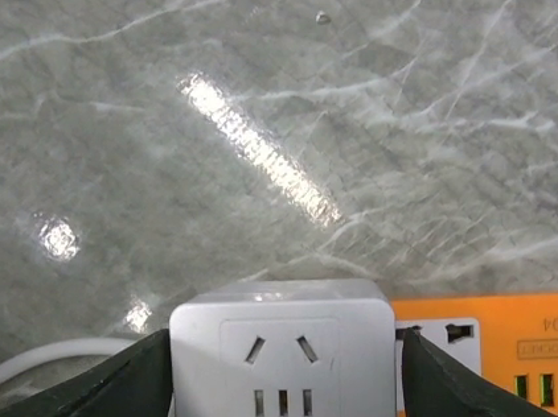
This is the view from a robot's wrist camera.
Turned a quarter turn counterclockwise, would the white cube socket seen at 283,407 sit above the orange strip seen at 532,354 in the picture? Format: JSON

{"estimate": "no"}

If I stand where the camera is, which way do I move my hand to go from the orange strip seen at 532,354 to the white cube socket seen at 283,407, left or right? Format: JSON

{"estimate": "left"}

